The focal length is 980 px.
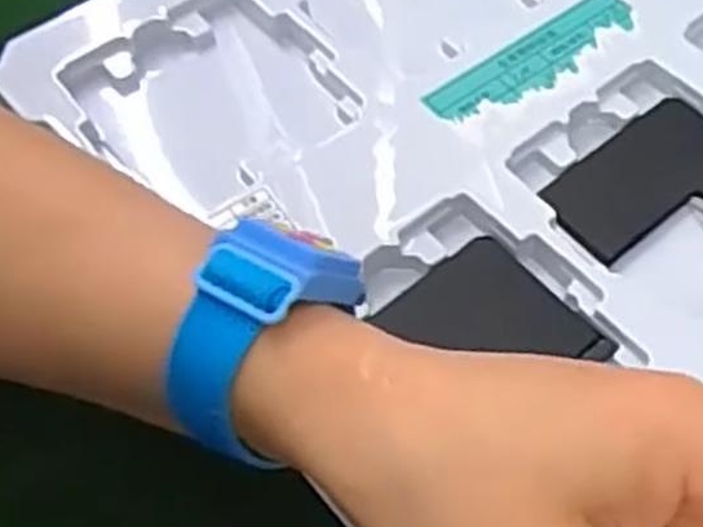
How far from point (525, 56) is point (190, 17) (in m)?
0.135

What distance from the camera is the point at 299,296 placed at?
0.226 metres

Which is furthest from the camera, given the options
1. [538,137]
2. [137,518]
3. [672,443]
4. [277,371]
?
[538,137]

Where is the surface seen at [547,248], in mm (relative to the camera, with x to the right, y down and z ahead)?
(67, -5, 334)

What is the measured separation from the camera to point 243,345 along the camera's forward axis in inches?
8.82

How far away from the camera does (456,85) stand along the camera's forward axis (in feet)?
1.218

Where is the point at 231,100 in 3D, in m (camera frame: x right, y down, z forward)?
(-0.048, -0.066, 0.397)

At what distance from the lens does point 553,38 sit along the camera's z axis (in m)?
0.381

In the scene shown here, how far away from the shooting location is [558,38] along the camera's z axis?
38.1 cm

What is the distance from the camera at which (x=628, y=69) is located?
0.376 metres

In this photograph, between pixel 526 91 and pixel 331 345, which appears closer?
pixel 331 345

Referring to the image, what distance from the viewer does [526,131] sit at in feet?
1.180

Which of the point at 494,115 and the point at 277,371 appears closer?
the point at 277,371

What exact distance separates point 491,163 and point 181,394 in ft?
0.543

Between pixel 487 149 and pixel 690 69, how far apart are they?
0.094 metres

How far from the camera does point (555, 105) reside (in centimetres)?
36.5

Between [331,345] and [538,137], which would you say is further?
[538,137]

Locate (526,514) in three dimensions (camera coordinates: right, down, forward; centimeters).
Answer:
(3.4, 4.8, 19.0)

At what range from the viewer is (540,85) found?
14.61 inches

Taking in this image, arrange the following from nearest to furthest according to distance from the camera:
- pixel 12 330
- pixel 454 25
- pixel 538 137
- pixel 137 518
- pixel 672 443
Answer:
pixel 672 443 → pixel 12 330 → pixel 137 518 → pixel 538 137 → pixel 454 25

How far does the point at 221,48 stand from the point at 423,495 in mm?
251

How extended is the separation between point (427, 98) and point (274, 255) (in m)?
0.157

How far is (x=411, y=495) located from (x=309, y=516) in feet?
0.337
